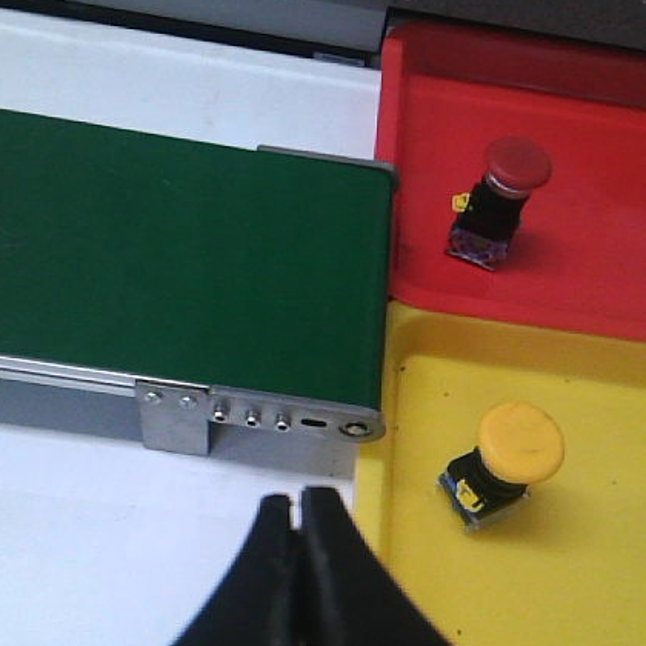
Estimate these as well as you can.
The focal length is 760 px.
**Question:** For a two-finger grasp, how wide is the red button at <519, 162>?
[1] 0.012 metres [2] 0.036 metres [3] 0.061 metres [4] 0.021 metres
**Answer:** 2

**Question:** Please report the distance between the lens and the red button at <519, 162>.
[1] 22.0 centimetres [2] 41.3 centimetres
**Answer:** 2

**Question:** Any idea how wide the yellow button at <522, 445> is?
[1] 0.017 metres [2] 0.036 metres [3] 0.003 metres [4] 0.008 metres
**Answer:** 2

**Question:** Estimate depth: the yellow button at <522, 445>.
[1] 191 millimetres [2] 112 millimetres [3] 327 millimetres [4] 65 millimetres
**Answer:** 3

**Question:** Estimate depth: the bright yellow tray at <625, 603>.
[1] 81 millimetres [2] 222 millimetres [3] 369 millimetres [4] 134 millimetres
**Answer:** 3

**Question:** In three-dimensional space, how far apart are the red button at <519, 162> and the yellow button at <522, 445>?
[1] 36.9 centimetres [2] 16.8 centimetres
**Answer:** 2

